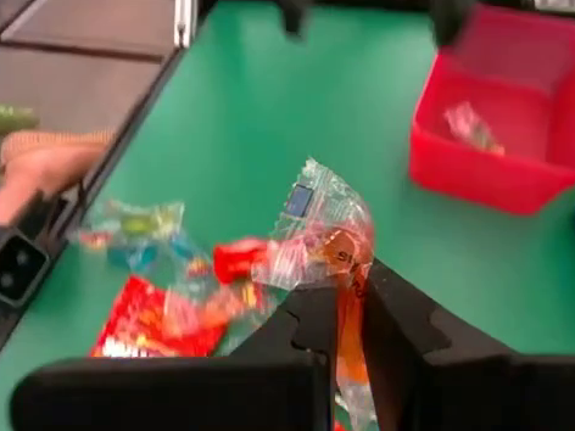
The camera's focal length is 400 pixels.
Query: Straight-line distance, the point at (98, 90) to the point at (67, 266)? (in cm)
Result: 151.2
Query: I'd like the distance from the camera to the point at (67, 266). (in cm)
Result: 31.9
Query: Okay, the point at (489, 303) versus the point at (98, 90): which one's closer to the camera?
Result: point at (489, 303)
Query: Give the 3D distance separating the point at (95, 191) and the point at (528, 51). (in cm)
Result: 43.1
Query: Estimate depth: the point at (528, 51). (in cm)
Result: 37.6
